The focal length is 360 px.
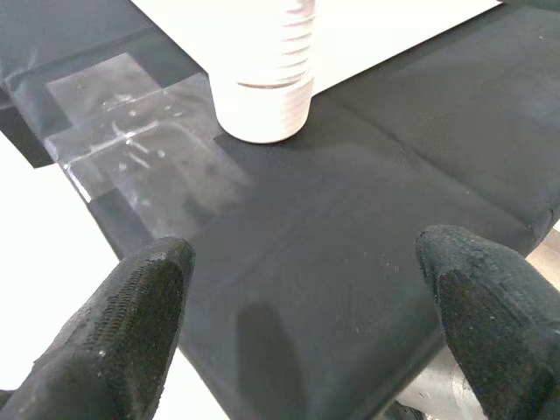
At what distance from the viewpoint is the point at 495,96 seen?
0.301 meters

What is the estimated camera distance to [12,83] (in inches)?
11.94

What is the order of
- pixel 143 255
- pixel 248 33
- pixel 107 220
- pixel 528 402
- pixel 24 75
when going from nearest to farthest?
pixel 528 402, pixel 143 255, pixel 248 33, pixel 107 220, pixel 24 75

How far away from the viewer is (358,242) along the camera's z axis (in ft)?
0.702

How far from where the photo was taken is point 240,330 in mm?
183

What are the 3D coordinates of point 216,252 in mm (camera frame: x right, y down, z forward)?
(-41, 27, 209)

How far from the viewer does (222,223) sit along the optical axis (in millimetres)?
221

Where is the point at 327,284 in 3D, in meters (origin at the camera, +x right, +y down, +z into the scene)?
(0.023, 0.044, 0.198)

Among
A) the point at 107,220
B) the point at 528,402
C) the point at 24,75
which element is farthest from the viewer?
the point at 24,75

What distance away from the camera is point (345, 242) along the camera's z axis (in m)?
0.214

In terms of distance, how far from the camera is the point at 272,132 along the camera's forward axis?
254 millimetres

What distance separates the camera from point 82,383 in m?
0.055

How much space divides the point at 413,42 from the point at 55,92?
323 mm

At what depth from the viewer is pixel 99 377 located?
5.7cm

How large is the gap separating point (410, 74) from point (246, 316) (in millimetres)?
254

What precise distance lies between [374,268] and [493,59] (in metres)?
0.259

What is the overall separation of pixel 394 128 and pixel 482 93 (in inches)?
3.74

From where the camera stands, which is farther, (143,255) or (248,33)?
(248,33)

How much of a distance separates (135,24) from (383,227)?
32.0cm

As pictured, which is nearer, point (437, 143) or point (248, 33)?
point (248, 33)

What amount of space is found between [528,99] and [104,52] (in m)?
0.377

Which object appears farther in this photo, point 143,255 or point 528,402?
point 143,255

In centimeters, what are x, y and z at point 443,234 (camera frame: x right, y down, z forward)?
(4.0, 0.7, 9.1)
